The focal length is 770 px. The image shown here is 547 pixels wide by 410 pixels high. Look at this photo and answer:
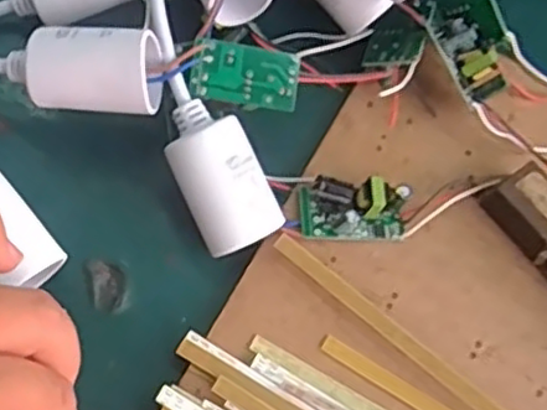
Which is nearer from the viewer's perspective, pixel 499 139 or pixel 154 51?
pixel 154 51

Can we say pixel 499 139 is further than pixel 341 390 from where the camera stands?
Yes

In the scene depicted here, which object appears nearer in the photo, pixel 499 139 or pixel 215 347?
pixel 215 347

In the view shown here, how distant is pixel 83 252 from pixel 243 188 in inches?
2.49

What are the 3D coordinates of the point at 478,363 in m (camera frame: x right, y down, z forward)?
(0.070, 0.056, 0.283)

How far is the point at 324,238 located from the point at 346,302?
0.03 meters

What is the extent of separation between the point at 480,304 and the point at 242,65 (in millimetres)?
122

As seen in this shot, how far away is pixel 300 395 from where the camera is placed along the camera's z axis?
261mm

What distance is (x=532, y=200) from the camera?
29.1 cm

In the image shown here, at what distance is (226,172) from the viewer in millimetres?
260

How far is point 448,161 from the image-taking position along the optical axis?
30.8 centimetres

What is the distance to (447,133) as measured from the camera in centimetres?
31.2

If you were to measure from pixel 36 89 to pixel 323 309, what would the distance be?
127mm

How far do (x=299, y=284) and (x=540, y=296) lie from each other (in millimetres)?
88

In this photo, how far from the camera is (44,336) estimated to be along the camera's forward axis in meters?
0.21

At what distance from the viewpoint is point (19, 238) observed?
0.25 meters

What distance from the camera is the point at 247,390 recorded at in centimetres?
25.7

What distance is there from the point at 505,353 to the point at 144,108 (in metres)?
0.15

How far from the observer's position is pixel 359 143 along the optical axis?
304 millimetres

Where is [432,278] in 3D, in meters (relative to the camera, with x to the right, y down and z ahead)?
(0.056, 0.027, 0.292)

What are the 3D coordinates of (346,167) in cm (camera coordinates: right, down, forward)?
(2.6, -1.4, 29.8)
